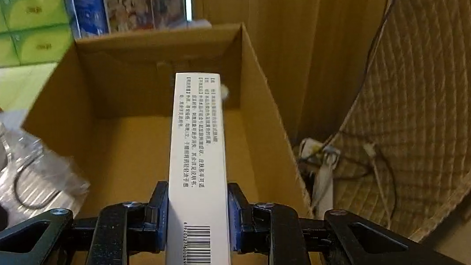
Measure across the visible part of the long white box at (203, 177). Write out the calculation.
Physical span ≈ 2.3 cm
Edges: (168, 177), (225, 177)
Span in the image = 225 - 168 = 57 px
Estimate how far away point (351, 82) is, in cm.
87.4
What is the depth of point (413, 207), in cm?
55.0
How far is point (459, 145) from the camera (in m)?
0.436
